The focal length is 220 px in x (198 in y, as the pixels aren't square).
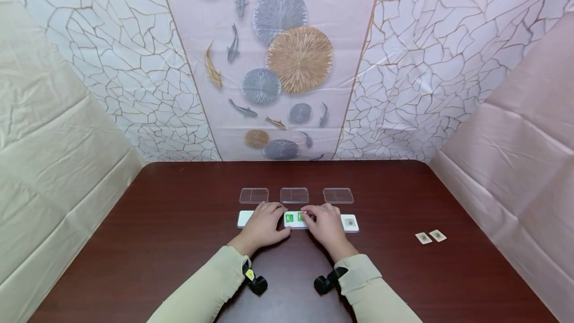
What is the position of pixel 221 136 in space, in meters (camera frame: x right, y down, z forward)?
(-0.190, -0.085, 0.678)

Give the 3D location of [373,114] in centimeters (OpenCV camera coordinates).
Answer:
(25.1, -14.3, 59.4)

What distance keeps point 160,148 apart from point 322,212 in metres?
0.575

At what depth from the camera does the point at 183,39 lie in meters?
0.460

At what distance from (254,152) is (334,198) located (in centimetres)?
30.6

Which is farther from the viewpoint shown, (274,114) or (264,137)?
(264,137)

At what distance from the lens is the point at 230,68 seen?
1.648 feet

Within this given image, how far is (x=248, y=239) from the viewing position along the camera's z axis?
48.0 centimetres

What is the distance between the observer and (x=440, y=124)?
2.078 feet

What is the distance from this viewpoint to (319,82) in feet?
1.742

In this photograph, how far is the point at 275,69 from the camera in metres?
0.505

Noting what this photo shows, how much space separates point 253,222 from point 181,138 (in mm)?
379

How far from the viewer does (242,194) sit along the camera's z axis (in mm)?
652

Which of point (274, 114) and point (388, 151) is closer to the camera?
point (274, 114)

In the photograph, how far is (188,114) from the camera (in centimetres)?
61.0

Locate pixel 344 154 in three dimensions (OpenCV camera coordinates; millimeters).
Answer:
(210, -26, 731)

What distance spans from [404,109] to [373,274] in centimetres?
46.5

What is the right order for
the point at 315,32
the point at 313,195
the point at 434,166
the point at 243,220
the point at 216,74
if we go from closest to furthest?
1. the point at 315,32
2. the point at 216,74
3. the point at 243,220
4. the point at 313,195
5. the point at 434,166

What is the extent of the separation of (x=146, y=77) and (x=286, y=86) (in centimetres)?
33.8

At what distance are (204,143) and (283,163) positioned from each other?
284 mm

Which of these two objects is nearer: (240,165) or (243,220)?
(243,220)

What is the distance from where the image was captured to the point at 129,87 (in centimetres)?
54.6

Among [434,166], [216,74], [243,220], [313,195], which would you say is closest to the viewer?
[216,74]
